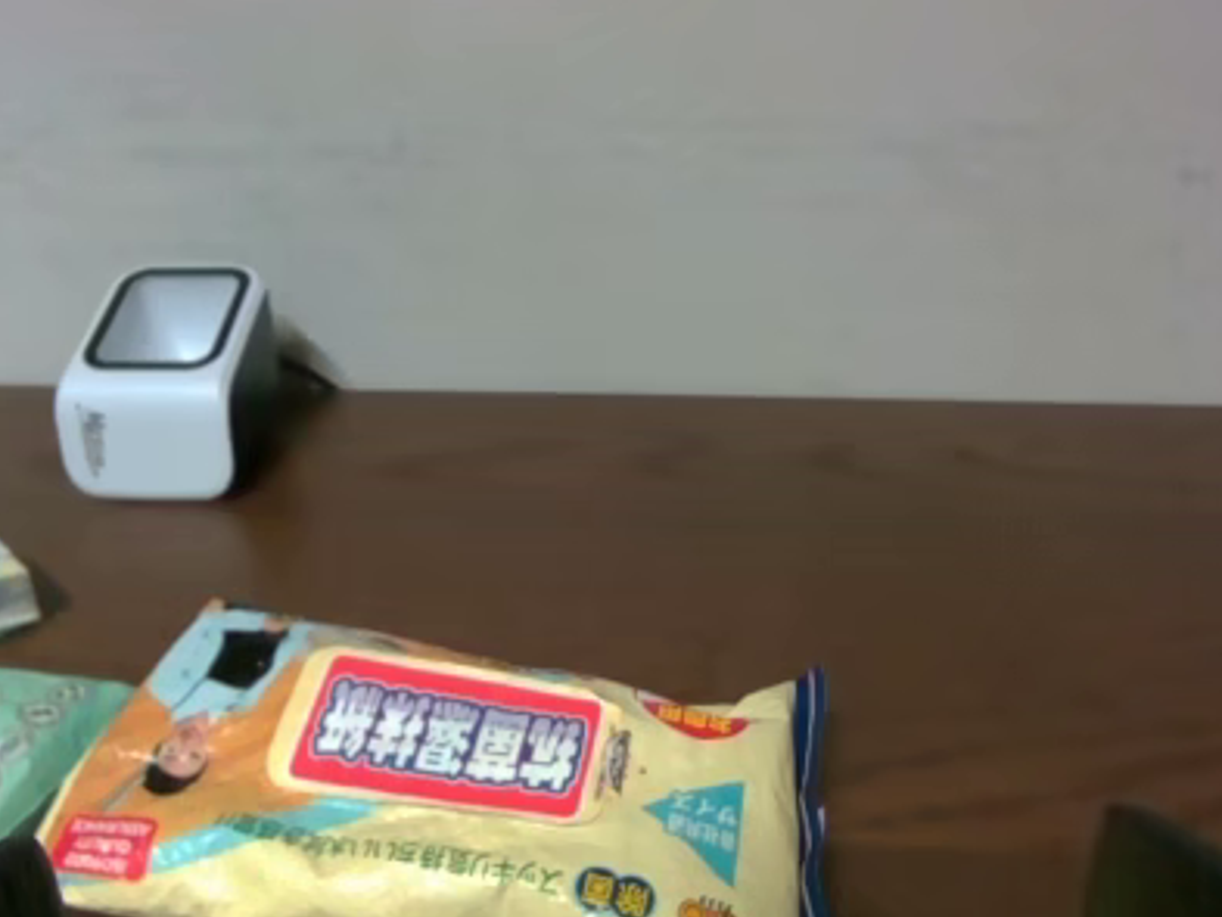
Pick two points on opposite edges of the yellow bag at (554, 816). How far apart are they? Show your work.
Actual size ≈ 20.0 cm
Edge pixels: (130, 708), (820, 884)
Size in the image = √((820 - 130)² + (884 - 708)²) = 712 px
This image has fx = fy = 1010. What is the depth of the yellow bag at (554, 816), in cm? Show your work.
Depth = focal length × actual size / size in the image = 1010 × 20.0 / 712 = 28.4 cm
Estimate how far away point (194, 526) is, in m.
0.48
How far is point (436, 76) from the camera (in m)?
0.53
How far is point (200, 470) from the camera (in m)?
0.49
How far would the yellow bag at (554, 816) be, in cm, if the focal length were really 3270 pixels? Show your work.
Depth = focal length × actual size / size in the image = 3270 × 20.0 / 712 = 91.9 cm
